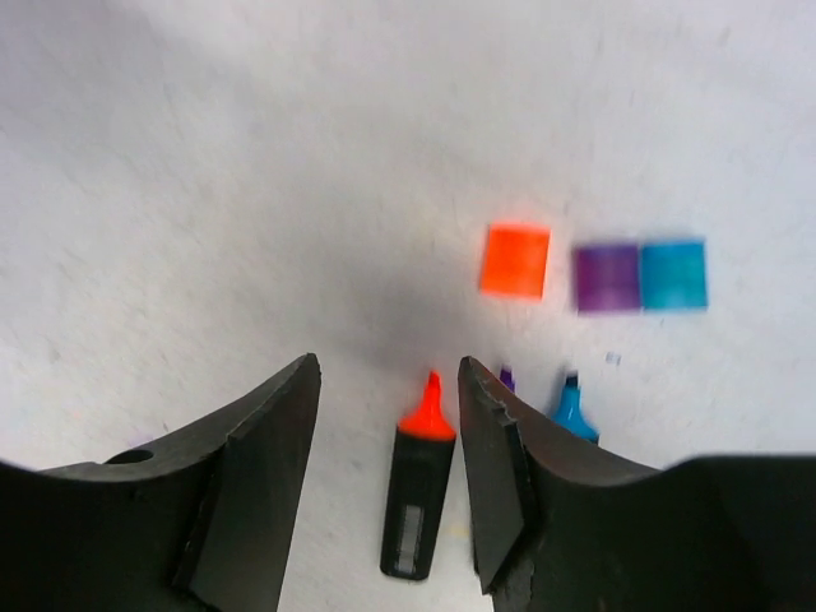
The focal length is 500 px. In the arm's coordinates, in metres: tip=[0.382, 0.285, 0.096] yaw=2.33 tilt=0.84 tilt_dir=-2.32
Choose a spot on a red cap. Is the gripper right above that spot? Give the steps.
Red cap: at (426, 423)
Spot straight below the gripper: (408, 340)
Error right in the image ≈ 0.009 m
Error up in the image ≈ -0.035 m
Image right, in the arm's axes = (cos(yaw), sin(yaw)) = (cos(2.33), sin(2.33)) = (-0.688, 0.725)
Image up, in the arm's axes = (-sin(yaw), cos(yaw)) = (-0.725, -0.688)
Move = error right * image right + error up * image up = 0.009 * (-0.688, 0.725) + (-0.035) * (-0.725, -0.688) = (0.019, 0.031) m
Goal = tip + move = (0.382, 0.285) + (0.019, 0.031) = (0.401, 0.316) m
Distance to move = sqrt(0.019^2 + 0.031^2) = 0.036 m
Lined up (within 0.02 m)? 0.036 >= 0.02, so no
